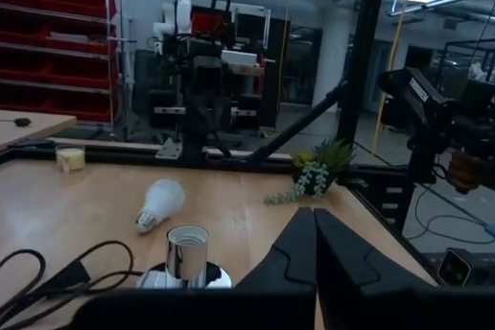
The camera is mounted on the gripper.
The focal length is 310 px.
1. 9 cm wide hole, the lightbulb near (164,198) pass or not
yes
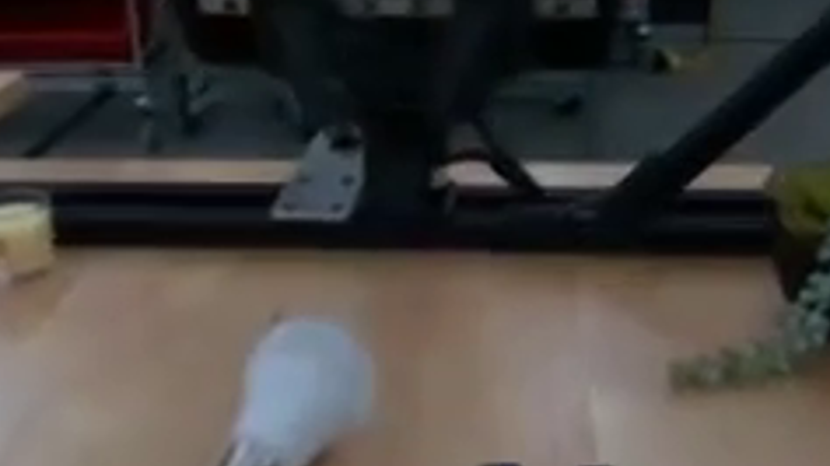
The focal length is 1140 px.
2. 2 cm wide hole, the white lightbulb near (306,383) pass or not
no
